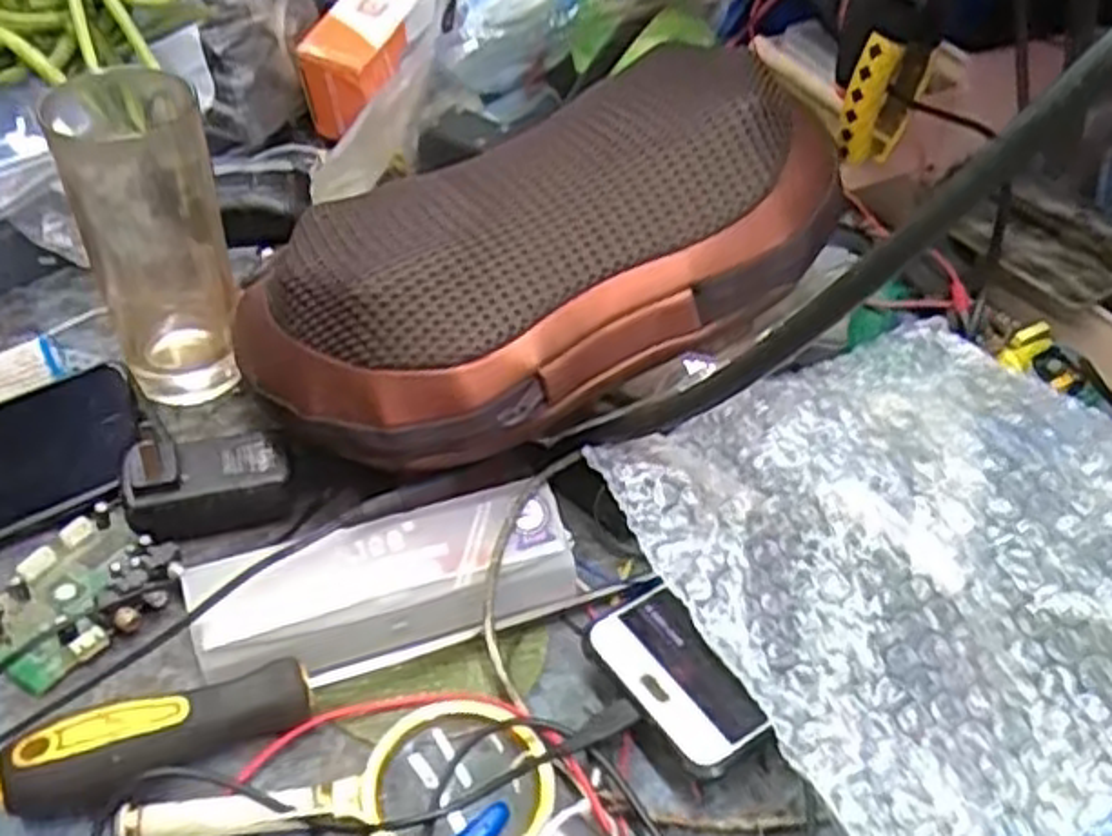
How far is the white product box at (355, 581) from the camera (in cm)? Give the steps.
Edges: (191, 637), (571, 537)
Actual size ≈ 16.1 cm
Size in pixels = √((571 - 191)² + (637 - 537)²) = 393 px
Focal length ≈ 1040 px
Distance = focal length × actual size / size in pixels = 1040 × 16.1 / 393 = 42.6 cm
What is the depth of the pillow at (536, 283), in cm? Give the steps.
Edges: (259, 397), (830, 136)
Actual size ≈ 27.1 cm
Size in pixels = √((830 - 259)² + (397 - 136)²) = 628 px
Distance = focal length × actual size / size in pixels = 1040 × 27.1 / 628 = 44.9 cm
